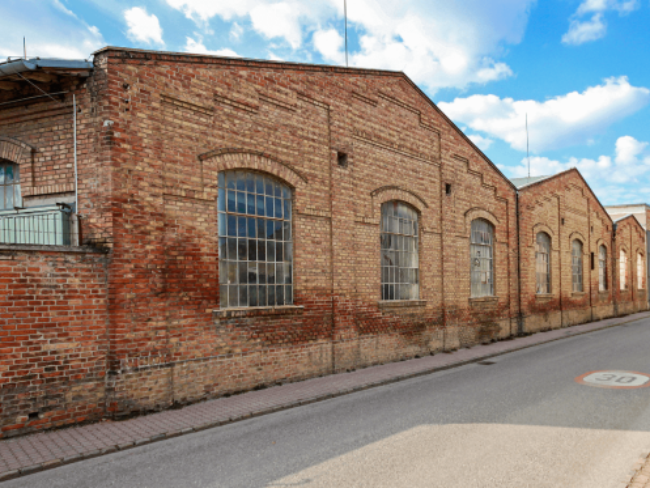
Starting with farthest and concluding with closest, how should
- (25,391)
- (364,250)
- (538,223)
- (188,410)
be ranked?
(538,223) → (364,250) → (188,410) → (25,391)

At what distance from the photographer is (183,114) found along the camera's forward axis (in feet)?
26.6

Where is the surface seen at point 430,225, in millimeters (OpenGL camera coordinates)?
(3037, 526, -13718)

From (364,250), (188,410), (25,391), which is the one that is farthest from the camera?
(364,250)

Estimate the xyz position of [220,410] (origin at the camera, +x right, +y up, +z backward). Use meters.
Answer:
(-1.64, -2.60, -7.47)

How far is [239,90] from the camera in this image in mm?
8977

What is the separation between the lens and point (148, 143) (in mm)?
7586

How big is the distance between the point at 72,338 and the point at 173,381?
5.47 ft

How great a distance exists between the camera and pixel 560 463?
5.37 meters

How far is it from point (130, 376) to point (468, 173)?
1226 cm

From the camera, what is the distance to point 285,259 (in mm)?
9750

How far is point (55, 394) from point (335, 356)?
5.54 m

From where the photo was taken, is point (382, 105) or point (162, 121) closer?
point (162, 121)

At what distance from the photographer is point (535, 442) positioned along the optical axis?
238 inches

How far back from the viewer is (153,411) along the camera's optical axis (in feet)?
23.9

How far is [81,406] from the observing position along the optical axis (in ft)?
22.1

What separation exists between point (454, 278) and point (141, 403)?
996 centimetres

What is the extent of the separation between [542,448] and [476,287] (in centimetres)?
1024

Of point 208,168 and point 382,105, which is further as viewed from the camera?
point 382,105

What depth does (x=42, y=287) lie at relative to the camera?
21.3ft

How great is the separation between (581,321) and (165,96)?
877 inches

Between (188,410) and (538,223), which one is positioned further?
(538,223)

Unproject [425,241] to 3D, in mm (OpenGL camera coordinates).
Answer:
(2840, 75, -13489)
